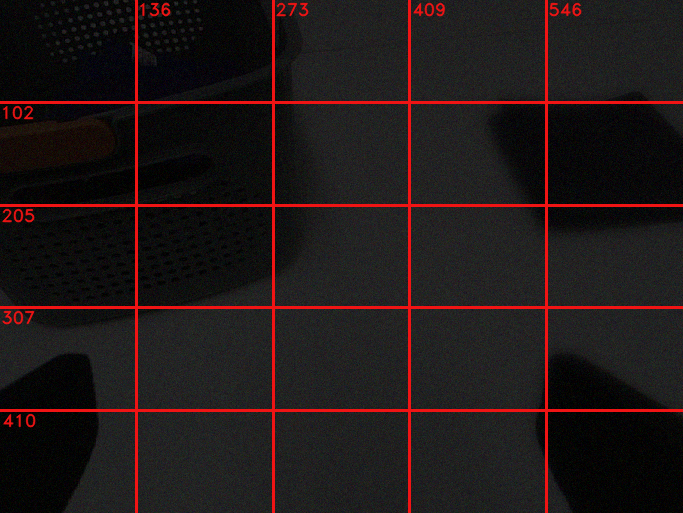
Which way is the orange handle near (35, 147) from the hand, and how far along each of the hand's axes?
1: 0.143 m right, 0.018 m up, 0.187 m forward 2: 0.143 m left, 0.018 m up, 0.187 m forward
2

